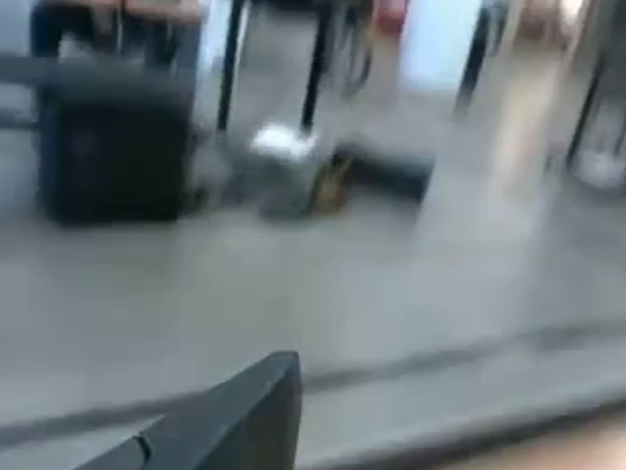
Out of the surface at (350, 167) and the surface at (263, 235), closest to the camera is the surface at (263, 235).
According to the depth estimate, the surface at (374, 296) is 2.1 metres from the camera.
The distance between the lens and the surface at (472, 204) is 2.9 metres.
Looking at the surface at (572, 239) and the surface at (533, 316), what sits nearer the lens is the surface at (533, 316).
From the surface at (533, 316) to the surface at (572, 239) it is 0.8 metres.
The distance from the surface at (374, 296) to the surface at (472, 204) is 1.0 metres.
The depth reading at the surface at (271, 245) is 2.3 metres.
